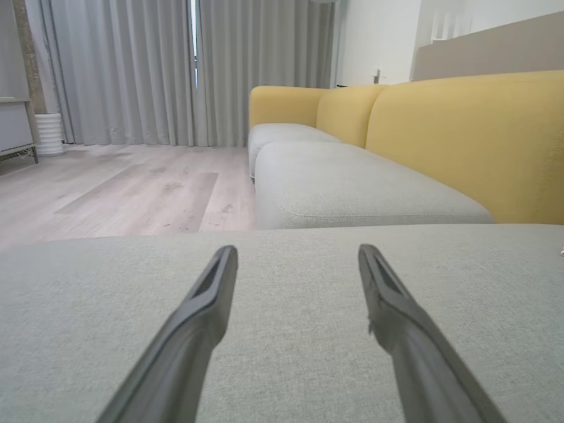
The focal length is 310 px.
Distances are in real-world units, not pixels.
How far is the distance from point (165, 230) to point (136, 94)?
2.70 m

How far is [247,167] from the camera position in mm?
2624

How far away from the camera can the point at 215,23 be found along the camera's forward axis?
3.27 m

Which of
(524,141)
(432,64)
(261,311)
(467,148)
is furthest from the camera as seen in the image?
(432,64)

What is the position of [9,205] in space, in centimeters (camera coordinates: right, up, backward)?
(-140.5, 3.0, -158.8)

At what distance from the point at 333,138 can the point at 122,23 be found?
8.934 feet

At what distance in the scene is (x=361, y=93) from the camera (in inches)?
70.78

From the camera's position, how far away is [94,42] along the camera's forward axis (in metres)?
3.22

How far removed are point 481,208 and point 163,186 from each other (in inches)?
70.25

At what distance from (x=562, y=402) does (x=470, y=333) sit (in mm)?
74

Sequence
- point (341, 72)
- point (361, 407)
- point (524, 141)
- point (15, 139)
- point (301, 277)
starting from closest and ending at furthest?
1. point (361, 407)
2. point (301, 277)
3. point (524, 141)
4. point (15, 139)
5. point (341, 72)

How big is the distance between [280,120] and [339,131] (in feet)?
2.86

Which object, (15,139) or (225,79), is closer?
(15,139)

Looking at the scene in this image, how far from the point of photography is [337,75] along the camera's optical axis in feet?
10.71

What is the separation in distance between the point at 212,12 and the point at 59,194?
2492mm

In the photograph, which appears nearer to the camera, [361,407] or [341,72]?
[361,407]

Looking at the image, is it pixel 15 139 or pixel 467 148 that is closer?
pixel 467 148

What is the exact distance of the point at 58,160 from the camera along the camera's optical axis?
8.646ft

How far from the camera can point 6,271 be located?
35.1 centimetres

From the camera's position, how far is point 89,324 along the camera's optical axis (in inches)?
10.10

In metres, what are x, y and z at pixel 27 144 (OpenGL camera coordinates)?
(-1.952, 0.516, -2.398)

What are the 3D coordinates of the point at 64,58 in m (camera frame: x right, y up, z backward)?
(-2.233, 1.571, -3.232)

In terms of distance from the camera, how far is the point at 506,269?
34.6cm
